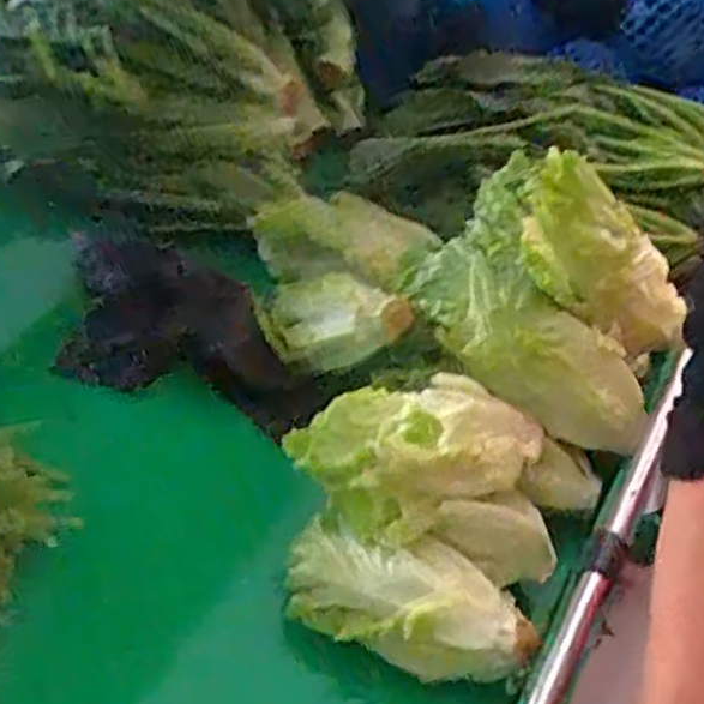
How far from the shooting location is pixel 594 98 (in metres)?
0.791

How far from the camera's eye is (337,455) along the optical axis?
52.1 cm

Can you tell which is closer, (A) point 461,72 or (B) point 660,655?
(B) point 660,655

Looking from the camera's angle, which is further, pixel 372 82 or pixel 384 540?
pixel 372 82

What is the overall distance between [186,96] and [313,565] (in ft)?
1.460

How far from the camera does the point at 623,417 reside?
574mm

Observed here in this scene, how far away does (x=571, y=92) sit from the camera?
0.794m

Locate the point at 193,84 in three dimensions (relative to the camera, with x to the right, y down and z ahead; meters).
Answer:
(-0.133, -0.225, 0.785)

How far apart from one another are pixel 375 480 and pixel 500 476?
0.275ft

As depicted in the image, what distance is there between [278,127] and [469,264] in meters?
0.290

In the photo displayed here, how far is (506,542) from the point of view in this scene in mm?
541

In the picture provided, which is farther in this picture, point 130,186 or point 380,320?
point 130,186

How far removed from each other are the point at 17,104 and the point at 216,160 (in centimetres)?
17.0

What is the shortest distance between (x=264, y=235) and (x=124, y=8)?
234mm

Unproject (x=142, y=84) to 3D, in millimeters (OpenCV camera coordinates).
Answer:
(-176, -224, 784)

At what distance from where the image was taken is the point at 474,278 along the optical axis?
23.54 inches

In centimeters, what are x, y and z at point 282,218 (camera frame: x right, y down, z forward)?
(-5.7, -11.0, 75.9)

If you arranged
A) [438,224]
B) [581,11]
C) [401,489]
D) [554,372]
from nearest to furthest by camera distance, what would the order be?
[401,489]
[554,372]
[438,224]
[581,11]

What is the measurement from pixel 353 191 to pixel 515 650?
0.416m

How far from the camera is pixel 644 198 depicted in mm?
719

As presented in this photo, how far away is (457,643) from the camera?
0.499 meters

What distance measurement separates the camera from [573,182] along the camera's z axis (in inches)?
21.83

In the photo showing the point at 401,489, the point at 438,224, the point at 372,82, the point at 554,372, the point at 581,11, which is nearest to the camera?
the point at 401,489
